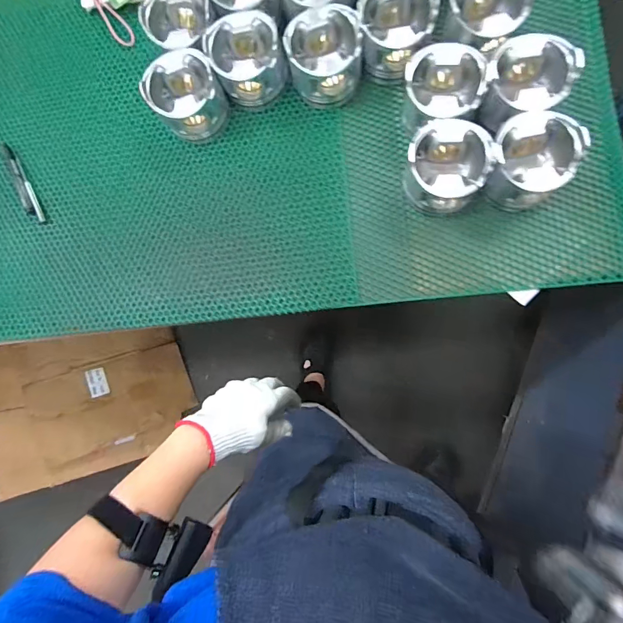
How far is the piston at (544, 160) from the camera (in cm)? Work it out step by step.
Endpoints: (495, 146), (590, 146)
Physical size ≈ 14.0 cm
Size in the image = 590 - 495 = 95 px
Focal length ≈ 390 px
Distance from the camera = focal length · physical size / size in the image = 390 · 14.0 / 95 = 57.5 cm
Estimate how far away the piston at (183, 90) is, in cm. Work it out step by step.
Endpoints: (155, 59), (219, 131)
Physical size ≈ 16.1 cm
Size in the image = √((219 - 155)² + (131 - 59)²) = 96 px
Distance from the camera = focal length · physical size / size in the image = 390 · 16.1 / 96 = 65.4 cm
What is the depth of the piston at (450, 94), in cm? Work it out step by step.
Endpoints: (478, 51), (410, 135)
Physical size ≈ 16.6 cm
Size in the image = √((478 - 410)² + (135 - 51)²) = 108 px
Distance from the camera = focal length · physical size / size in the image = 390 · 16.6 / 108 = 59.9 cm
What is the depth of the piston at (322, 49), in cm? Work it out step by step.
Endpoints: (321, 6), (321, 107)
Physical size ≈ 16.1 cm
Size in the image = 107 - 6 = 101 px
Distance from the camera = focal length · physical size / size in the image = 390 · 16.1 / 101 = 62.2 cm
